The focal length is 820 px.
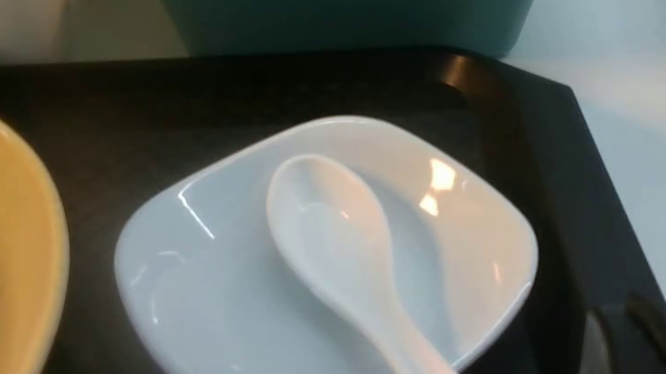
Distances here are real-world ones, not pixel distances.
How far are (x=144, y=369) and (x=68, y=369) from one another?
24 millimetres

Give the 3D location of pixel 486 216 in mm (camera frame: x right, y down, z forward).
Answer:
(52, 10, 275)

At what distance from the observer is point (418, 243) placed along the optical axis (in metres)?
0.28

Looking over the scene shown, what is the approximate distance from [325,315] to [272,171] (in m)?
0.06

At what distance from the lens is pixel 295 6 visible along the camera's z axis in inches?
14.75

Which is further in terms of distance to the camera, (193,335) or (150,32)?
(150,32)

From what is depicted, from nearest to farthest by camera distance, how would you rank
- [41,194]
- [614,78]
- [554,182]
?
[41,194]
[554,182]
[614,78]

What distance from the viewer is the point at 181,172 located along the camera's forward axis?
350mm

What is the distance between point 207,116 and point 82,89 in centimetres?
6.2

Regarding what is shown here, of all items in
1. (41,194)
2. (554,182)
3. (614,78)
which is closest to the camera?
(41,194)

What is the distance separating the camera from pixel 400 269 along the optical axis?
276 millimetres

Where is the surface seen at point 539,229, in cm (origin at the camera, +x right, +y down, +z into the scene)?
(7.5, 1.6, 29.3)

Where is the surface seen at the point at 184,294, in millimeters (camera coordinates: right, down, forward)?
(-48, 35, 276)

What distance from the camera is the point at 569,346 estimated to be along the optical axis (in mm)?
258

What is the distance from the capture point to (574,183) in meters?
0.30

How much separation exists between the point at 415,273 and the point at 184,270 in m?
0.08

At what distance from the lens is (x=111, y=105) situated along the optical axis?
1.274 feet

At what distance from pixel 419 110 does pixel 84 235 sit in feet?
0.50

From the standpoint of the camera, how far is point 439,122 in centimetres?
36.8

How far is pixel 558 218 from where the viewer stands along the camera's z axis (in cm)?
28.7

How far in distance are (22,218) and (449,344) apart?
0.416 feet

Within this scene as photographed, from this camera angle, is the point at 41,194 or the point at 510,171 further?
the point at 510,171

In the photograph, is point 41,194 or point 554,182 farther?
point 554,182
